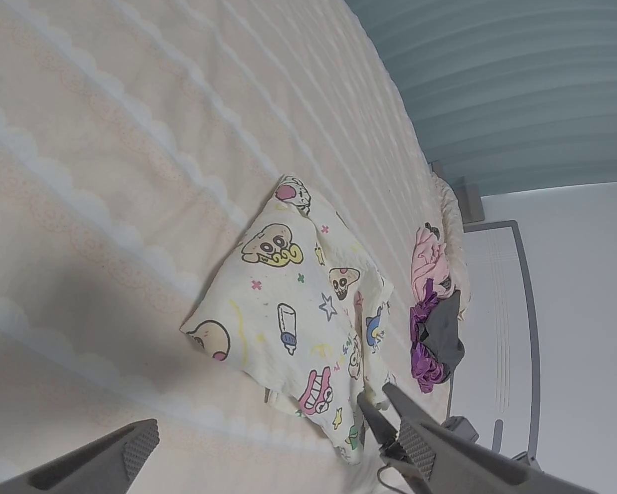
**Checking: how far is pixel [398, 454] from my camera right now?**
21.6 cm or so.

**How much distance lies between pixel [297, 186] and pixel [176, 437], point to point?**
Estimated: 22.9 cm.

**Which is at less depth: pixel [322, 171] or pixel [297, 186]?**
Pixel [297, 186] sits closer.

